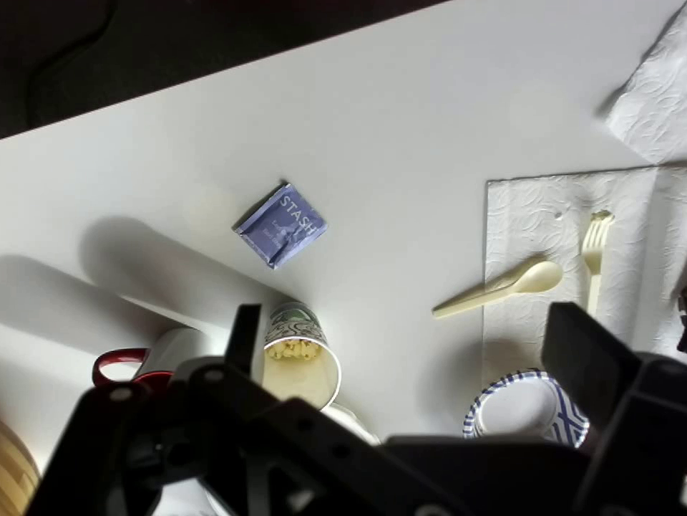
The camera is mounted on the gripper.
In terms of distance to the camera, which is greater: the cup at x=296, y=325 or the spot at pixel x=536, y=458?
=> cup at x=296, y=325
